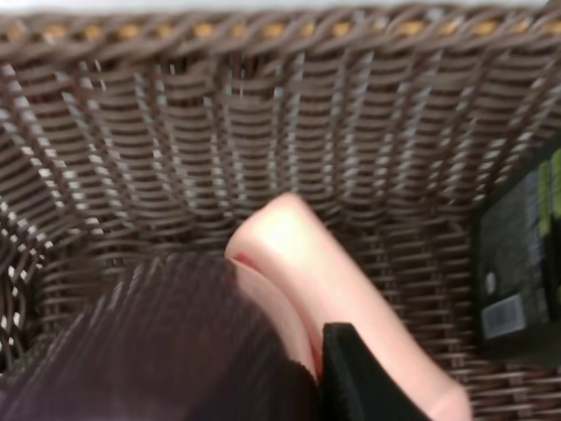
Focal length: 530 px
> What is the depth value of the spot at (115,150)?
About 24.2 cm.
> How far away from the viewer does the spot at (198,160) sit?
About 25.2 cm.
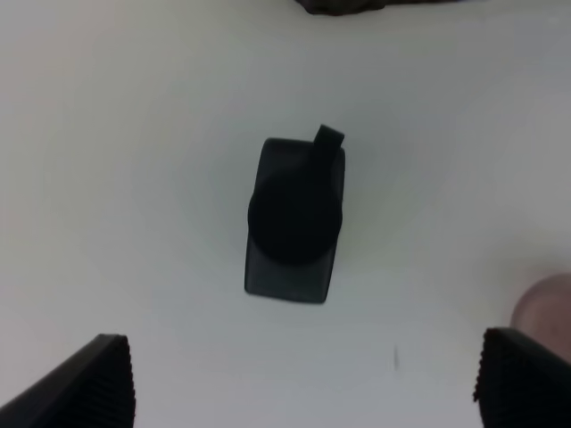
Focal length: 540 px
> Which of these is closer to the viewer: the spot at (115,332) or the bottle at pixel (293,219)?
The bottle at pixel (293,219).
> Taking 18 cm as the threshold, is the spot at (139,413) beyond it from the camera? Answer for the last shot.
Yes.
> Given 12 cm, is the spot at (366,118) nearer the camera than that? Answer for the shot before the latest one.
No.
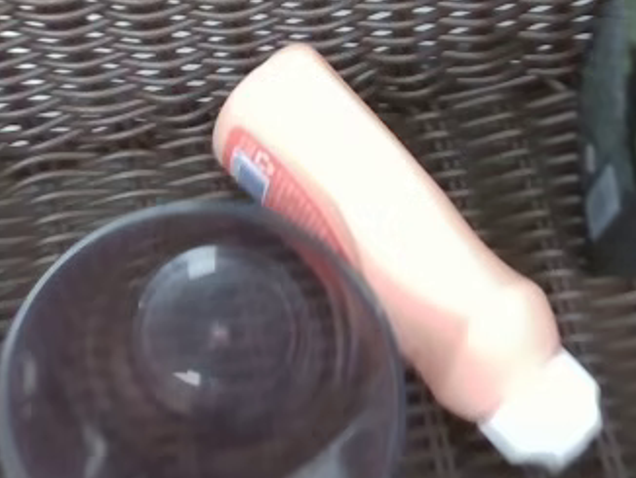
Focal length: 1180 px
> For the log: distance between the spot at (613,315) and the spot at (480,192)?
About 5.5 cm.
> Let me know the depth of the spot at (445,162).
About 38.7 cm.
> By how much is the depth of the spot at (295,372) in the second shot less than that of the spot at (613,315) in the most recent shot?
6.9 cm.
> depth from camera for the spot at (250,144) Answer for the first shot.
About 25.1 cm.
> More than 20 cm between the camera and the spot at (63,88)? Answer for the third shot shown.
Yes.
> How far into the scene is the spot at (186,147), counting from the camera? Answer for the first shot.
About 24.6 cm.
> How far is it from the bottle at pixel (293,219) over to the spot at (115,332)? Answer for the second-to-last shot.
About 18.2 cm.
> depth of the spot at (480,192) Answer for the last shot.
About 38.3 cm.
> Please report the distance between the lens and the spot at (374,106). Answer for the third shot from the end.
About 24.2 cm.
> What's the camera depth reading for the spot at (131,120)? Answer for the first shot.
About 23.1 cm.
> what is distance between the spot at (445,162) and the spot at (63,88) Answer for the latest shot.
About 12.5 cm.
